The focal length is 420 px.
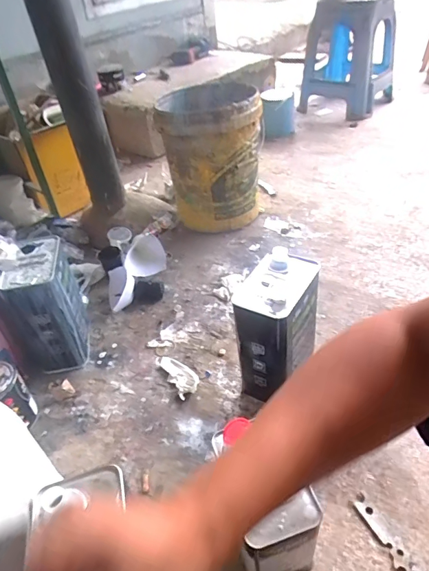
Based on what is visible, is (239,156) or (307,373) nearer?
(307,373)

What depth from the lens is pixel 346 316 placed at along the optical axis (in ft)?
3.292

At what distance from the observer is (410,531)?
2.159ft

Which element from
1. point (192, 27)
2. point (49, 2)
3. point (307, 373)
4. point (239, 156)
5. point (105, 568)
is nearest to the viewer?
point (105, 568)

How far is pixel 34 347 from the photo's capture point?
901 mm

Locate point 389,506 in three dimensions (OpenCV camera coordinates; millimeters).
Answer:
(284, 359, 685)

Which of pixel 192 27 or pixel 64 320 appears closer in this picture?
pixel 64 320

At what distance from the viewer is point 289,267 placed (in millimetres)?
767

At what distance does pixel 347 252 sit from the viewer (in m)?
1.179

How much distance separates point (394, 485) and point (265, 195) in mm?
978

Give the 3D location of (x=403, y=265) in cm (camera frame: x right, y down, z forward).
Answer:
(49.2, -5.1, 110.1)

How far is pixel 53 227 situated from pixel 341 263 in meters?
0.851

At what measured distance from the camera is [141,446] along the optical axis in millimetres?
811

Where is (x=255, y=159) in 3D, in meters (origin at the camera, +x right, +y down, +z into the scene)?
(0.116, -0.359, 1.200)

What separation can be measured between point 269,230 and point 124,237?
443mm

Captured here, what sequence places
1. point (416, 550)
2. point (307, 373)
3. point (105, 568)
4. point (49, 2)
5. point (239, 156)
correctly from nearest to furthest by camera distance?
1. point (105, 568)
2. point (307, 373)
3. point (416, 550)
4. point (49, 2)
5. point (239, 156)

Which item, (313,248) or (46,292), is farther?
(313,248)

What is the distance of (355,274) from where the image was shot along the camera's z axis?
110.4 centimetres

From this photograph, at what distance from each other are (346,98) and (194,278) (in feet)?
3.943

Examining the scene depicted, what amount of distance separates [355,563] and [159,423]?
408 mm

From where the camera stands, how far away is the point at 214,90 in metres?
1.253

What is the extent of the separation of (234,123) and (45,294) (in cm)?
64.2

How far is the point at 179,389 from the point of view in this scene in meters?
0.888
